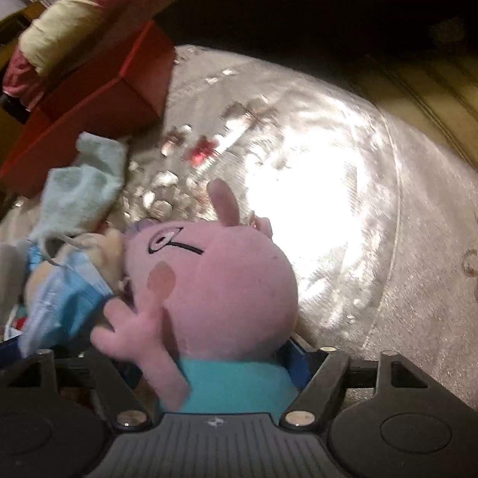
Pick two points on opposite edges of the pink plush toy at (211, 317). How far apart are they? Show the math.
Actual span ≈ 6.6 cm
Edges: (152, 385), (275, 245)
Apparent span = √((275 − 152)² + (385 − 245)²) = 186 px
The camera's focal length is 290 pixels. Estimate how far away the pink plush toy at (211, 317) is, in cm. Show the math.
Distance = focal length × actual span ÷ apparent span = 290 × 6.6 ÷ 186 = 10.3 cm
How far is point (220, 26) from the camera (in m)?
0.396
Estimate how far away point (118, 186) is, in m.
0.262
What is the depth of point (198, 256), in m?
0.102
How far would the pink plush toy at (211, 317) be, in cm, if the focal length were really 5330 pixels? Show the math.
Distance = focal length × actual span ÷ apparent span = 5330 × 6.6 ÷ 186 = 189.1 cm
